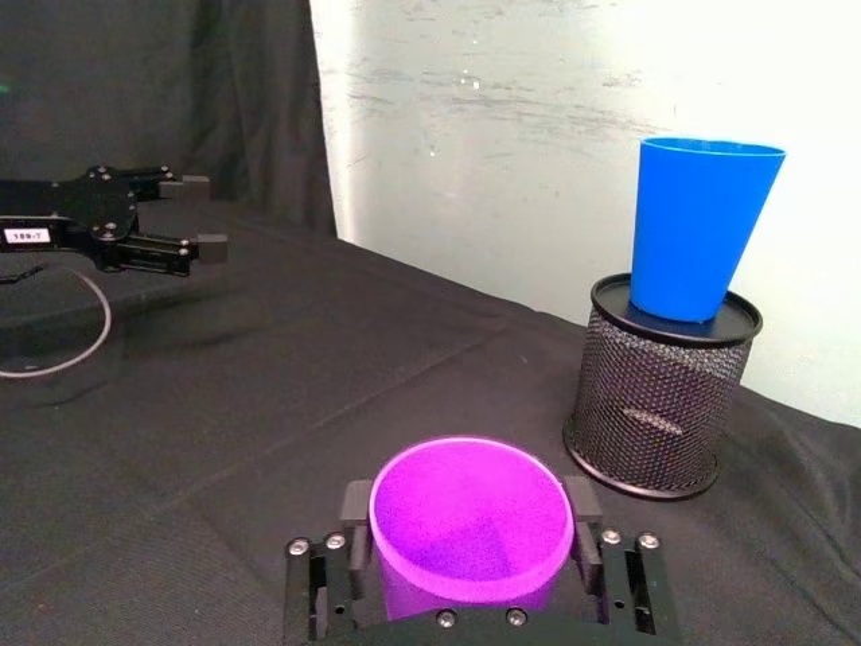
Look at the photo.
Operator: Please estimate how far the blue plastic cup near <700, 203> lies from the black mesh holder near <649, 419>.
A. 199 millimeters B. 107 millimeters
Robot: B. 107 millimeters
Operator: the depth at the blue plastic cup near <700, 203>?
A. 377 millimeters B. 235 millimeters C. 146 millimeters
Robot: B. 235 millimeters
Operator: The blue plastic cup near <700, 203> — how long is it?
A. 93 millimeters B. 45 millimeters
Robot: A. 93 millimeters
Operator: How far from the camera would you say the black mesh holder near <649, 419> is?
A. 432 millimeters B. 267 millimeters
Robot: B. 267 millimeters
